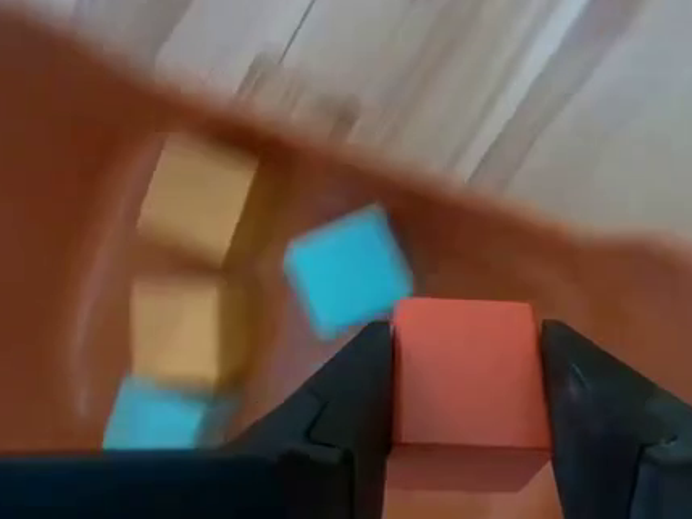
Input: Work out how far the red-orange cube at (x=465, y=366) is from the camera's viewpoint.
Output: The depth is 9.6 cm.
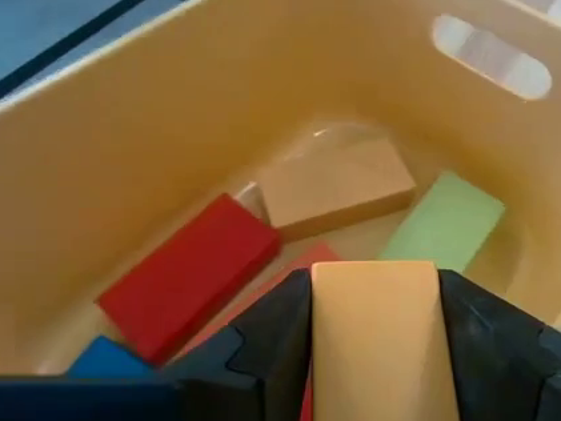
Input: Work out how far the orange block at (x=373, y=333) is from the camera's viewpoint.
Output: The depth is 8.7 cm.
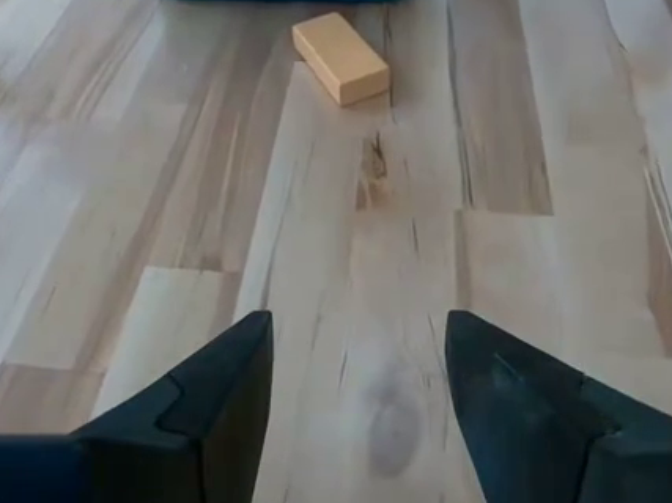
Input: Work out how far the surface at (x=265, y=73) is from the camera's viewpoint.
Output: The depth is 28.8 cm.
